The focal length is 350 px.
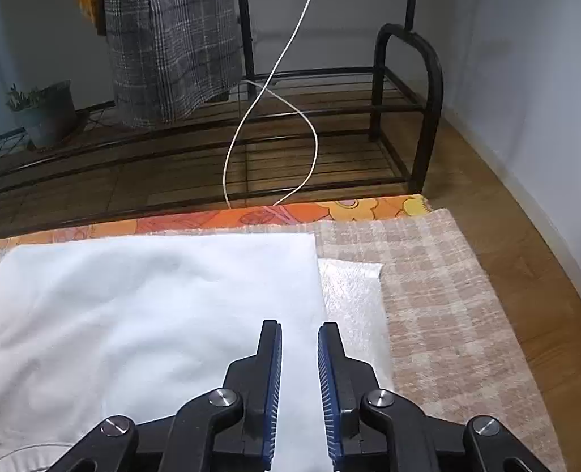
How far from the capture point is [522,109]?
739mm

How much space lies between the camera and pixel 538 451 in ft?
0.542

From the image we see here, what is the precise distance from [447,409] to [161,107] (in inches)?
19.27

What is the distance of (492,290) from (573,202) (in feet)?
2.033

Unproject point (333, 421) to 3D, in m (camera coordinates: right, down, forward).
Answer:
(0.010, 0.044, 0.074)

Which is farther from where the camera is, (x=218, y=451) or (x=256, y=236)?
(x=256, y=236)

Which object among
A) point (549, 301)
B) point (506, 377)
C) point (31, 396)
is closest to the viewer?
point (31, 396)

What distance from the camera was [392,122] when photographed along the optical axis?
3.402ft

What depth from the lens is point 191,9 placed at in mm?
401

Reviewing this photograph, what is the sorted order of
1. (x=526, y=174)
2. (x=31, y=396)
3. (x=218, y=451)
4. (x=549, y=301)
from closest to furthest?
(x=218, y=451)
(x=31, y=396)
(x=549, y=301)
(x=526, y=174)

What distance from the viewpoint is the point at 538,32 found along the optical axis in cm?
58.8

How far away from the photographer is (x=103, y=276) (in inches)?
8.08

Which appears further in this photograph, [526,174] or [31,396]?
[526,174]

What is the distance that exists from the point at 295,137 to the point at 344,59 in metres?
0.450

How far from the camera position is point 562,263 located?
26.10 inches

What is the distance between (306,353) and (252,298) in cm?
4.6

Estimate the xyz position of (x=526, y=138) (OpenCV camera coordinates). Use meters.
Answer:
(0.638, -0.265, 0.752)

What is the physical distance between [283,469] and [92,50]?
52.73 inches

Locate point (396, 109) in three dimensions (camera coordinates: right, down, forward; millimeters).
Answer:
(221, -265, 670)

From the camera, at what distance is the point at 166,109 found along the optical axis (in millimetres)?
455

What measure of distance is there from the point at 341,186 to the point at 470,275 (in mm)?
573

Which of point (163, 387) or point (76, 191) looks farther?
point (76, 191)

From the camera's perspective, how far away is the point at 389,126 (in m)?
1.015
